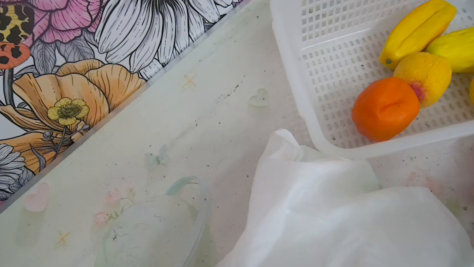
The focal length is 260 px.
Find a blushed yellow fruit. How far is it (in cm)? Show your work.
Pixel: (423, 69)
Edge pixels: (408, 54), (442, 93)
Size in the image = sqrt((442 - 408)^2 + (93 - 54)^2) = 52 px
Actual size ≈ 6.3 cm
Distance from the camera = focal length * actual size / size in the image = 260 * 6.3 / 52 = 31.5 cm
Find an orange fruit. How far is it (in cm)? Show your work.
Pixel: (387, 105)
Edge pixels: (364, 89), (404, 129)
Size in the image = sqrt((404 - 364)^2 + (129 - 89)^2) = 57 px
Actual size ≈ 6.6 cm
Distance from the camera = focal length * actual size / size in the image = 260 * 6.6 / 57 = 30.1 cm
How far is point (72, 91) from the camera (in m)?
0.452
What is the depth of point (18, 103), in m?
0.411
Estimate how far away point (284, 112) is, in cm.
42.6
